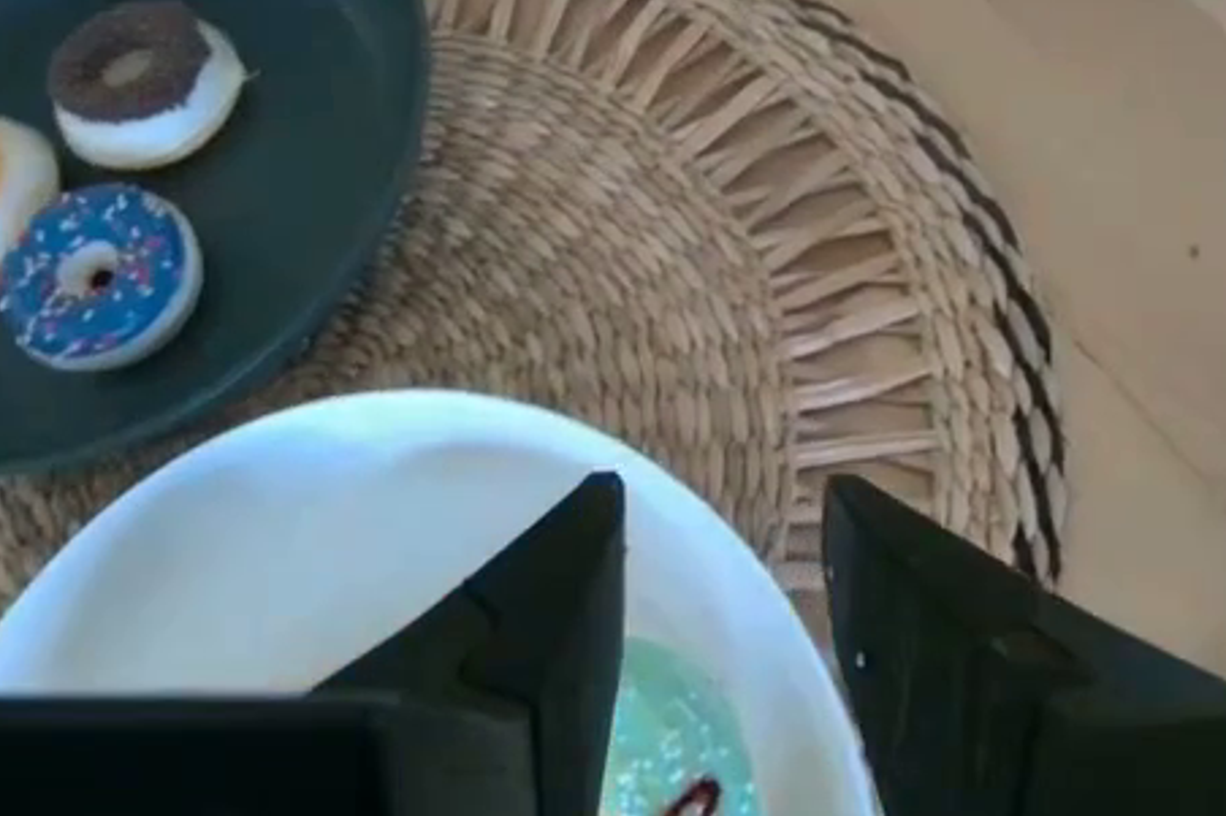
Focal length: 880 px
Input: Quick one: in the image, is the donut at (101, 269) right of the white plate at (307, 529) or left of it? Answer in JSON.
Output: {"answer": "left"}
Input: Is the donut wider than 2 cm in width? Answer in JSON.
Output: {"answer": true}
